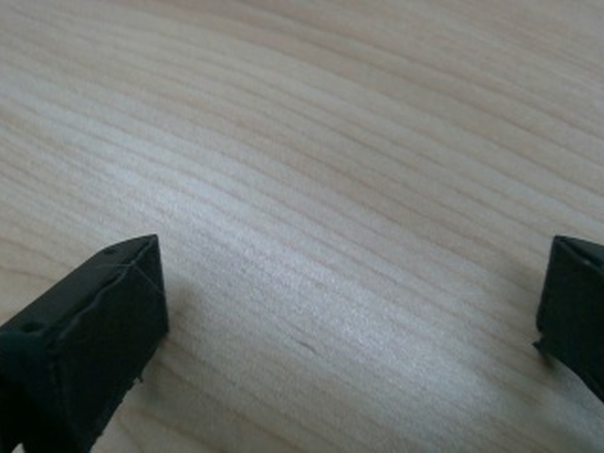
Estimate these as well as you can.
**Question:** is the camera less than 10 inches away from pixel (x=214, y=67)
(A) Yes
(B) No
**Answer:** A

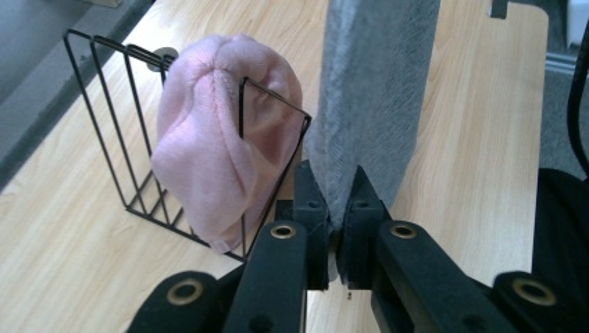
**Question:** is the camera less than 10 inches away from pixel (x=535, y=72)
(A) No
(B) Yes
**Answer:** A

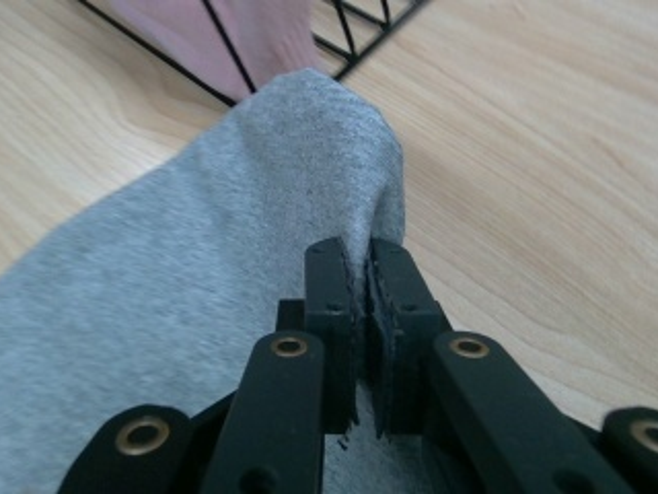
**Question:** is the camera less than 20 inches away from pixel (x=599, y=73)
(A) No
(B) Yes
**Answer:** B

